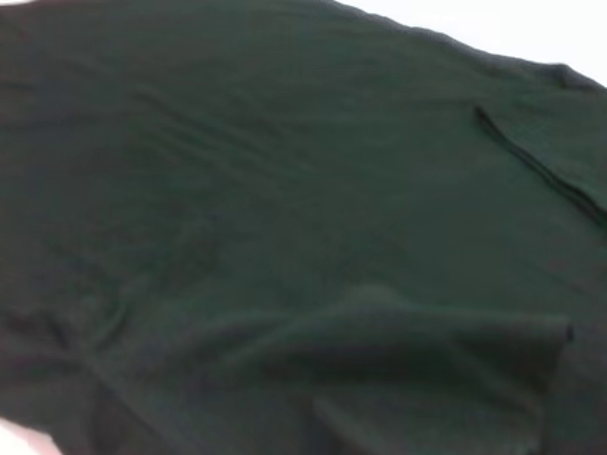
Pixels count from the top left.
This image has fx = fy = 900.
Query: how far is the shirt at <210, 166> from point <498, 149> in real life
In m, please. Tell me briefly.
Result: 0.169 m
Query: Give an estimate of the distance between point <341, 380> and point <460, 113>. In m, please. Tell me briefly.
Result: Roughly 0.278 m in a straight line.
Query: please estimate depth for point <460, 113>
In m, please. Tell me briefly.
Result: It's about 0.573 m away.
